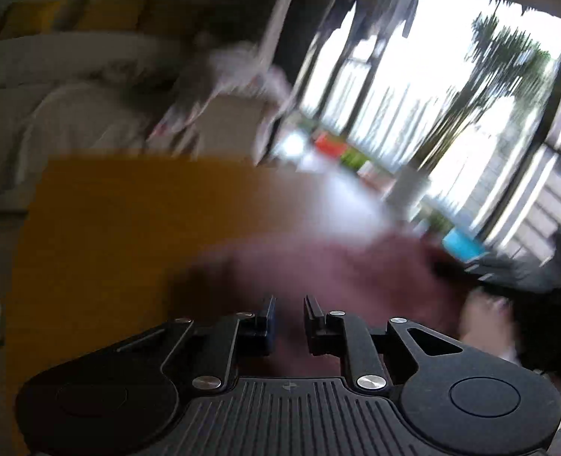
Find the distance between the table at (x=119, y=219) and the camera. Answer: 271 millimetres
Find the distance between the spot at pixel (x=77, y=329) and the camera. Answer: 157 millimetres
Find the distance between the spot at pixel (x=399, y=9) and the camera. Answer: 1630 millimetres
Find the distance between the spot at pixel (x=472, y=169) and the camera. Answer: 1794 millimetres
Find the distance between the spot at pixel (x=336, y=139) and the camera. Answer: 3075 millimetres
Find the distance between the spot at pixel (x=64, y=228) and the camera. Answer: 227 millimetres
